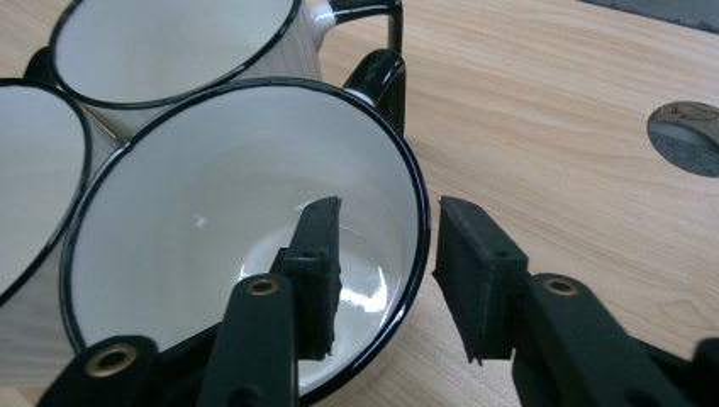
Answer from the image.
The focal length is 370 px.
Q1. What's the range from the camera to point [440, 185]?
A1. 194 mm

Q2. is the camera less than 250 mm away from point [641, 212]
A2. yes

Q3. Give the depth of point [33, 146] relative to the camera.
A3. 132 mm

Q4. Less than 300 mm between the lens and point [214, 85]?
A4. yes

Q5. what depth is point [83, 19] at
A5. 135 mm

